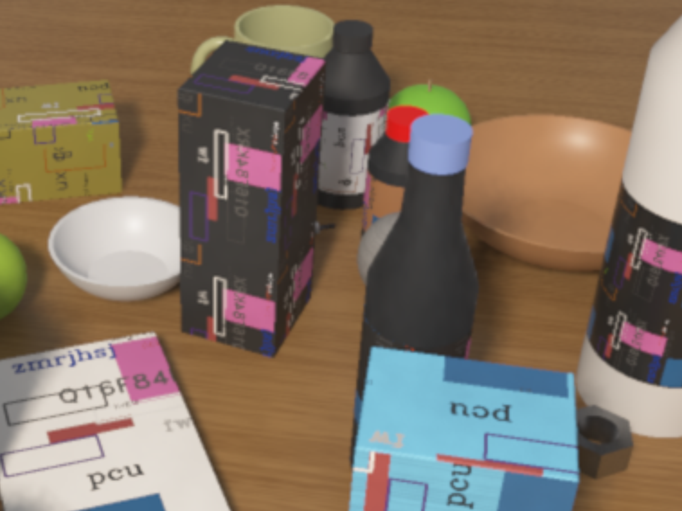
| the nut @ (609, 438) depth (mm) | 787 |
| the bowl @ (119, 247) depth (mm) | 918 |
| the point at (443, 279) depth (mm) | 658 |
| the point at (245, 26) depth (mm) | 1047 |
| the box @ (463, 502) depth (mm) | 552 |
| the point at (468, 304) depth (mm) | 672 |
